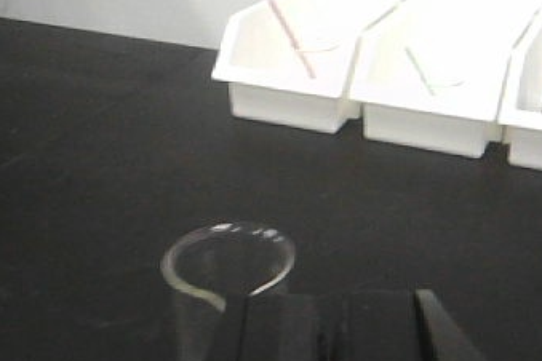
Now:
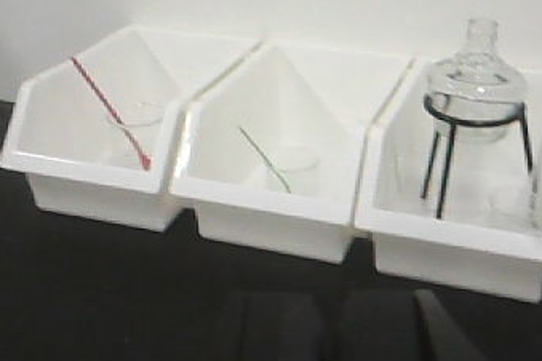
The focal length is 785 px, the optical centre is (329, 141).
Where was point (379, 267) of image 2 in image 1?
[511, 161]
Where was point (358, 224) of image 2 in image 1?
[501, 120]
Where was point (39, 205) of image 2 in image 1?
[234, 113]
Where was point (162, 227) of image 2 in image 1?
[334, 130]
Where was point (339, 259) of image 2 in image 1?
[479, 155]
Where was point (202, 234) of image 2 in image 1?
[366, 135]
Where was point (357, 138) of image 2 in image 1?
[501, 56]
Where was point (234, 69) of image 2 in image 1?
[391, 12]
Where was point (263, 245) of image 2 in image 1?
[418, 143]
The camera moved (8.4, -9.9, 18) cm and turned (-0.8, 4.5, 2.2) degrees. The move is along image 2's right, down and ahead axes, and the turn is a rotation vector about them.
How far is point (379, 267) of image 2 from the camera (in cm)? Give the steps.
In image 1: (511, 161)
Lens distortion: small
Corrected for the turn = (511, 161) rotated by (0.8, -4.5, -2.2) degrees = (447, 144)
Shift in y = 144 - 267 = -123 px
Pixels from centre = 144 - 141 = 3 px
Depth = (focal length × move down - pixels from centre × move ahead) / shift = (785 × (-9.9) - 3 × 18) / (-123) = (-7771.5 - 54) / (-123) = -7825.5 / (-123) = 63.6 cm
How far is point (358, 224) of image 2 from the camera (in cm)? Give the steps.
In image 1: (501, 120)
Lens distortion: small
Corrected for the turn = (501, 120) rotated by (0.8, -4.5, -2.2) degrees = (436, 104)
Shift in y = 104 - 224 = -120 px
Pixels from centre = 104 - 141 = -37 px
Depth = (focal length × move down - pixels from centre × move ahead) / shift = (785 × (-9.9) - (-37) × 18) / (-120) = (-7771.5 - (-666)) / (-120) = -7105.5 / (-120) = 59.2 cm
